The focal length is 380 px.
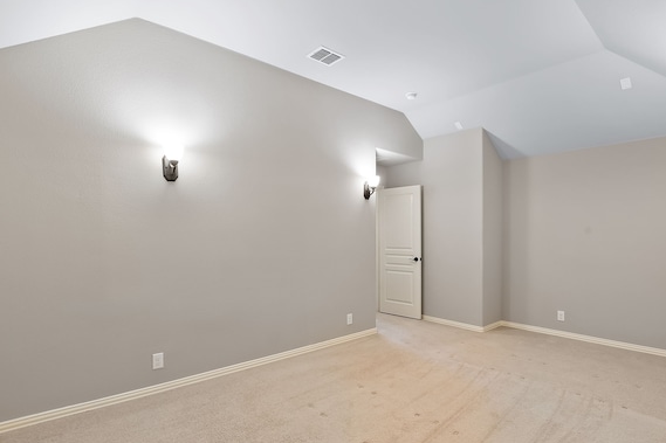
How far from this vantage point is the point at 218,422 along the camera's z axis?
8.66ft

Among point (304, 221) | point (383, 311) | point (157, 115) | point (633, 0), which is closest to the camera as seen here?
point (633, 0)

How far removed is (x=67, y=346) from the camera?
2.79 meters

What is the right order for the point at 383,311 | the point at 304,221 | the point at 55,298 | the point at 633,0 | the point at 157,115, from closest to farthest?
the point at 633,0
the point at 55,298
the point at 157,115
the point at 304,221
the point at 383,311

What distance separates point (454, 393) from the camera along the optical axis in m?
3.05

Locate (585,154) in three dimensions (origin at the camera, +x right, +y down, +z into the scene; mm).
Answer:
(3194, -842, 4636)

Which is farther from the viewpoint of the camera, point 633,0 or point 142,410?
point 142,410

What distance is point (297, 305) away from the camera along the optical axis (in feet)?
13.4

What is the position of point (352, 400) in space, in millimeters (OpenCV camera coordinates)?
(161, 1427, 2958)

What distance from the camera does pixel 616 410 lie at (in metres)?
2.71

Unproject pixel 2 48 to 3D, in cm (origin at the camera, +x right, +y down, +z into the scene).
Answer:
(-220, -116, 261)

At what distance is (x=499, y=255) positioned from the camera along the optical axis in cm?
531

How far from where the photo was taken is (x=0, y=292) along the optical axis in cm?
258

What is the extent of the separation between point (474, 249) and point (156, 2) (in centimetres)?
439

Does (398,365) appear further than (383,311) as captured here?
No

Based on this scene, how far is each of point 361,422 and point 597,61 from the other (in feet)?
12.8

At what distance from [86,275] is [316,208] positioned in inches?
89.3

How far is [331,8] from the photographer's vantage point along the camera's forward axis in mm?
2885

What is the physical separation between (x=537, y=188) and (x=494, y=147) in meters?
0.82

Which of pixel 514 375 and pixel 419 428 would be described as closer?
pixel 419 428

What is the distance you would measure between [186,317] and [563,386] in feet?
11.0

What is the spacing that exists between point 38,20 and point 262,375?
3123 millimetres

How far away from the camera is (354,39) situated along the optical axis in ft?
10.9
